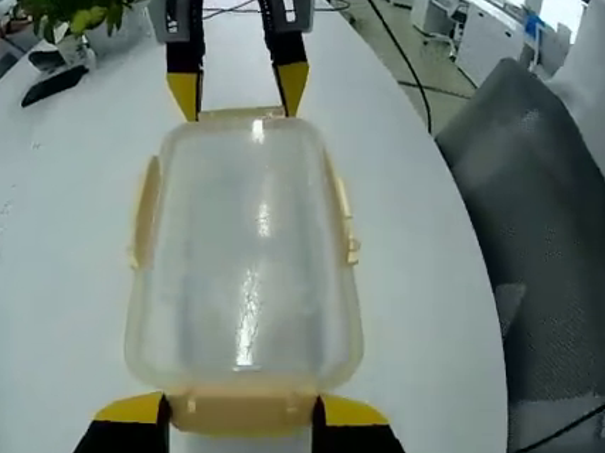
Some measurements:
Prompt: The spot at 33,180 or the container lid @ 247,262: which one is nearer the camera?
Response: The container lid @ 247,262.

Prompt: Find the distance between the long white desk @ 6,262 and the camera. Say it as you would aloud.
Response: Twenty-two centimetres.

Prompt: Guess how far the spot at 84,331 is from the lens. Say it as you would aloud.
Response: Twenty centimetres.

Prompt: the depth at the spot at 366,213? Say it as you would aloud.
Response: Thirty centimetres.

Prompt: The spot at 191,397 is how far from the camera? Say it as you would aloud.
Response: Ten centimetres.

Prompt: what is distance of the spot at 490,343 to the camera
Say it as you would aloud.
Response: Twenty-three centimetres.

